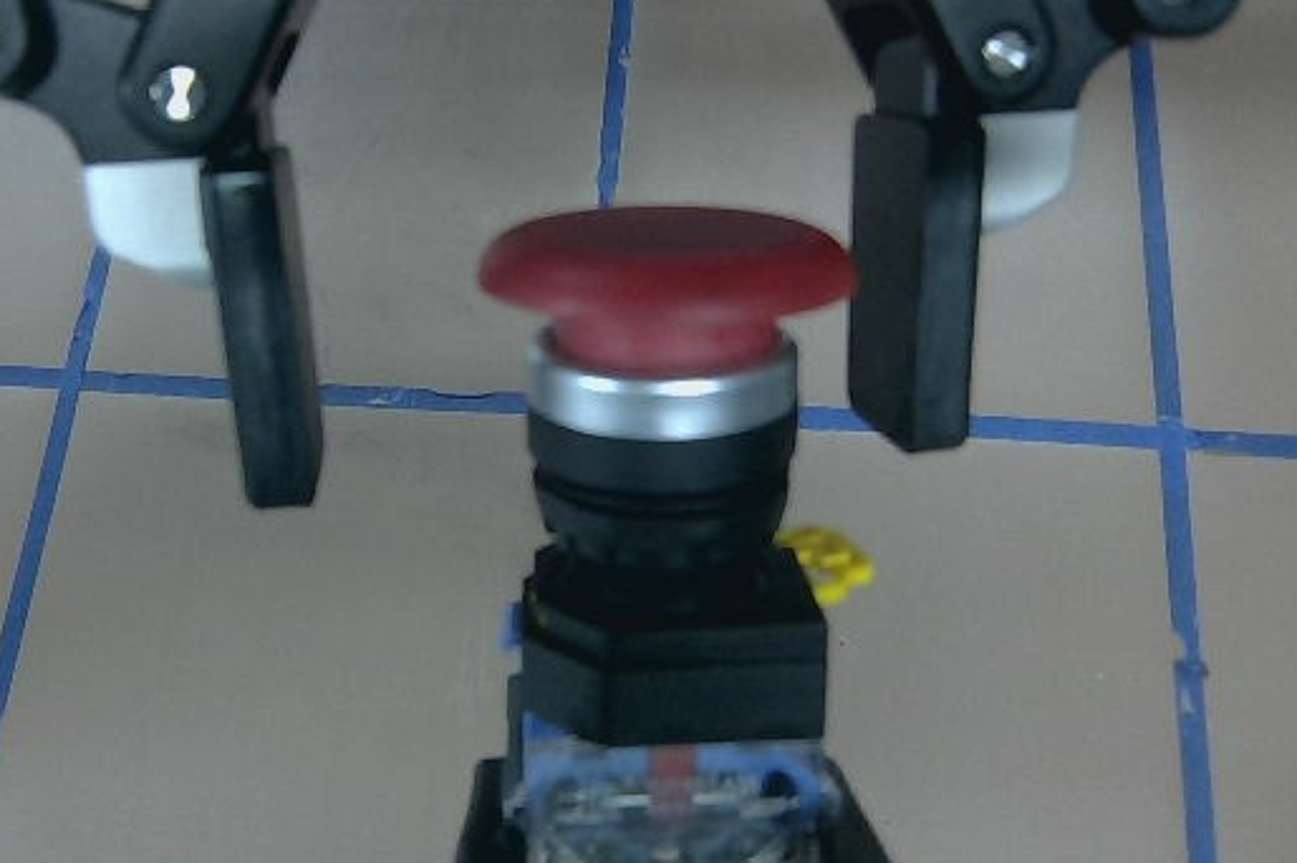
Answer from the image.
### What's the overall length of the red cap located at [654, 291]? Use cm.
4.0

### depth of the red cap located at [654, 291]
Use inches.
4.8

